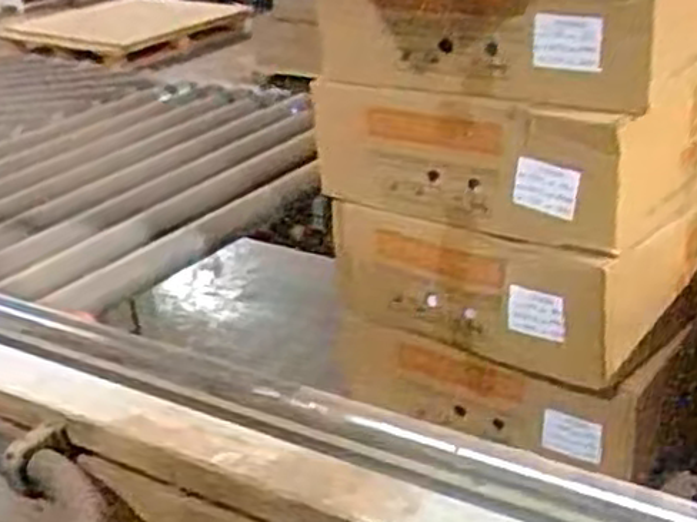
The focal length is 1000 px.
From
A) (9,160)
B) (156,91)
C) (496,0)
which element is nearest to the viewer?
(496,0)

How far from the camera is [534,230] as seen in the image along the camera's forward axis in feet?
3.898

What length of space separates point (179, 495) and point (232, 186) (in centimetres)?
104.5

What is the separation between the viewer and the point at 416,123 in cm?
125.1

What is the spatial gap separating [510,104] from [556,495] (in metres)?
0.796

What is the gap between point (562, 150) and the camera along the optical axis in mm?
1131

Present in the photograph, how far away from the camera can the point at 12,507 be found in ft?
2.107

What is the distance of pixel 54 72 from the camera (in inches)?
93.36

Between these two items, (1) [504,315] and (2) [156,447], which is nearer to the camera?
(2) [156,447]

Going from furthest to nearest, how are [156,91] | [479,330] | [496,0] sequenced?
[156,91] → [479,330] → [496,0]

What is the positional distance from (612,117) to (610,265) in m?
0.172

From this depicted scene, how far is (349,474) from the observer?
0.493 m

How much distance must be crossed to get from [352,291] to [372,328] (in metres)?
0.062

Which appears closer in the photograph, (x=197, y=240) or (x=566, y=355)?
(x=566, y=355)

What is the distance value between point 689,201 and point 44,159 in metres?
1.181

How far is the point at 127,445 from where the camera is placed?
0.543 m

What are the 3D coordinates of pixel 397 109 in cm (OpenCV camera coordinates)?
(6.3, -19.4, 127.1)

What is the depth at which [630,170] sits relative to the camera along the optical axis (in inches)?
44.01

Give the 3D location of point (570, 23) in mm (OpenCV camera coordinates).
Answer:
(235, -252, 1047)

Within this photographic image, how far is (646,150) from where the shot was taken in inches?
44.51

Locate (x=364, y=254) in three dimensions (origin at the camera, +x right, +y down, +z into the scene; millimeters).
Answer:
(23, -9, 1412)

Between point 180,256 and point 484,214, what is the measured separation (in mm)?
475

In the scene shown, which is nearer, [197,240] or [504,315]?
[504,315]
